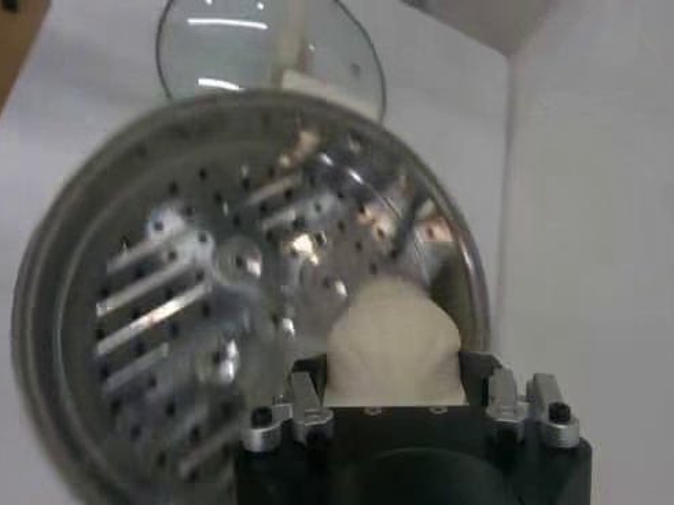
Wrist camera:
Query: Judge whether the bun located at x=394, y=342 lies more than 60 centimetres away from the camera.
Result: No.
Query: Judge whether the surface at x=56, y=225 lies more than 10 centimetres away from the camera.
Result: Yes.
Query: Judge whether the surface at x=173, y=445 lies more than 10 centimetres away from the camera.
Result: Yes.
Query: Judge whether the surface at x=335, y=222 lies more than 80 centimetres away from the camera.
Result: No.
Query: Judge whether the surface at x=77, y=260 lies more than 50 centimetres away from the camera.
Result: No.
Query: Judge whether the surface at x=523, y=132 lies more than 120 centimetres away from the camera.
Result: No.
